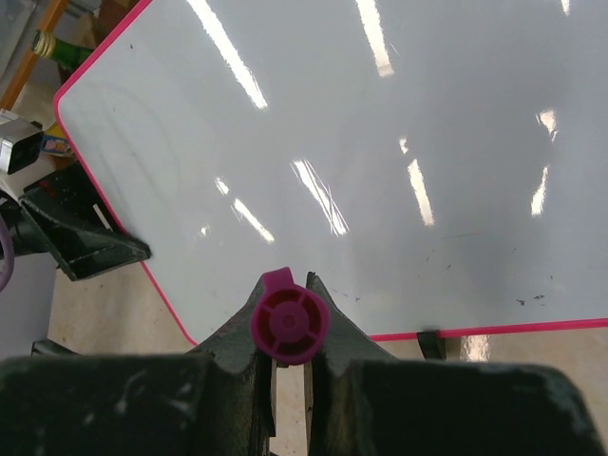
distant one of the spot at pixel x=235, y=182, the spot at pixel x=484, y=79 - The spot at pixel x=235, y=182
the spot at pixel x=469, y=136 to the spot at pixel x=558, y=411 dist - 20.0 centimetres
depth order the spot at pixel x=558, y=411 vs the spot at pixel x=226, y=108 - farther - The spot at pixel x=226, y=108
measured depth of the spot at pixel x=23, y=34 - 55.3 centimetres
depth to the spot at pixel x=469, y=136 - 21.0 centimetres
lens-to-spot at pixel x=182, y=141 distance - 32.0 centimetres
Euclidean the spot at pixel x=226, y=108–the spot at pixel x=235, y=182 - 5.8 centimetres
